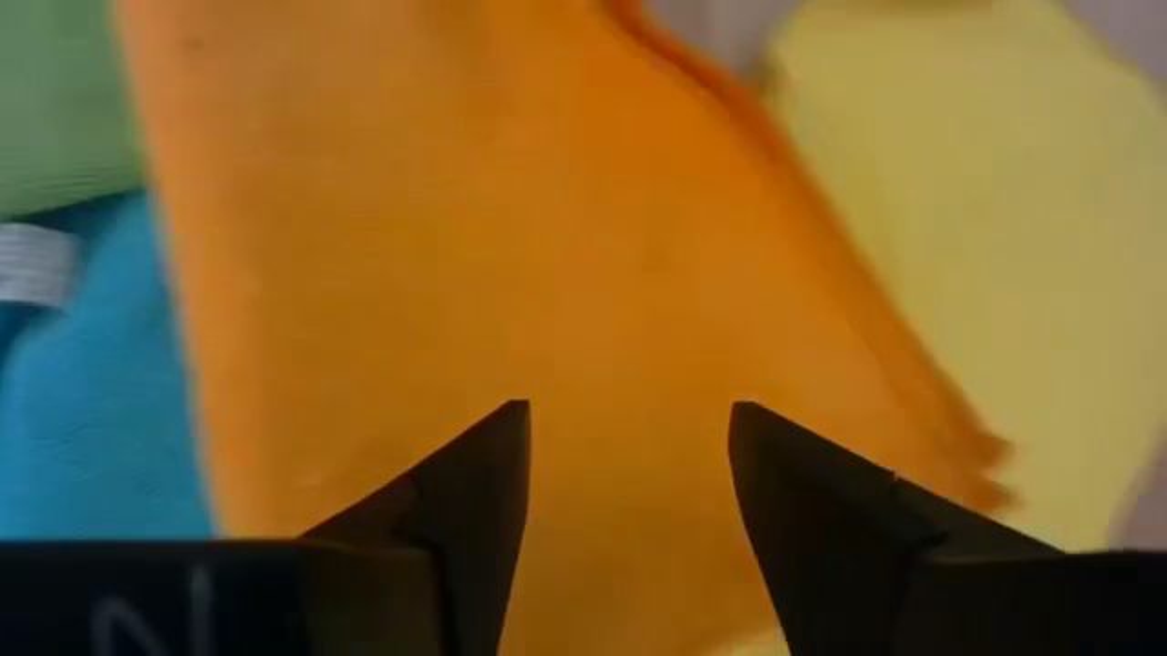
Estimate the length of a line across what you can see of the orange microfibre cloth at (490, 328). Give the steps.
Real span: about 21.1 cm
Endpoints: (185, 328), (907, 328)
Span in pixels = 907 - 185 = 722 px
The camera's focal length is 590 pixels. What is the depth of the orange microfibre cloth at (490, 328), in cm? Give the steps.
Depth = focal length * real span / span in pixels = 590 * 21.1 / 722 = 17.2 cm
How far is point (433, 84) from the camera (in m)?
0.175
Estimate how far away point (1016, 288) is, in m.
0.211
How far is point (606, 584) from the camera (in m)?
0.147
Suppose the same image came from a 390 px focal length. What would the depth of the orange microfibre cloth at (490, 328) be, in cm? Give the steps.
Depth = focal length * real span / span in pixels = 390 * 21.1 / 722 = 11.4 cm
